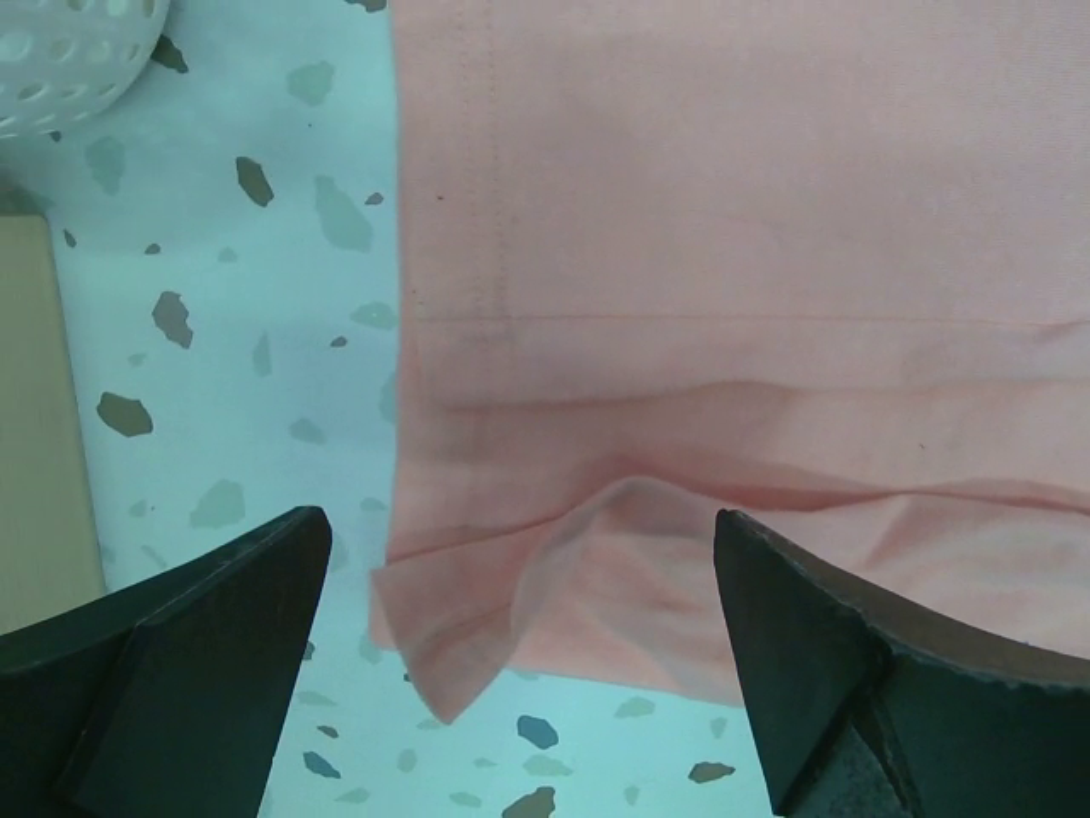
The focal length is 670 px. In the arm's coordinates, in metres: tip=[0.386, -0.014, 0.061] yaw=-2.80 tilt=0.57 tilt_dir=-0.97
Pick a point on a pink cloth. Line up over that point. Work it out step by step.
Pink cloth: at (746, 254)
Where the gripper would land: (552, 451)
Offset right in the image ≈ 0.050 m
Offset up in the image ≈ 0.057 m
Image right, in the arm's axes = (cos(yaw), sin(yaw)) = (cos(-2.80), sin(-2.80)) = (-0.942, -0.335)
Image up, in the arm's axes = (-sin(yaw), cos(yaw)) = (0.335, -0.942)
Move = offset right * image right + offset up * image up = 0.050 * (-0.942, -0.335) + 0.057 * (0.335, -0.942) = (-0.028, -0.070) m
Goal = tip + move = (0.386, -0.014) + (-0.028, -0.070) = (0.358, -0.084) m
Length of the move = sqrt((-0.028)^2 + (-0.070)^2) = 0.075 m
Lined up to begin with (within 0.02 m)? 0.075 >= 0.02, so no
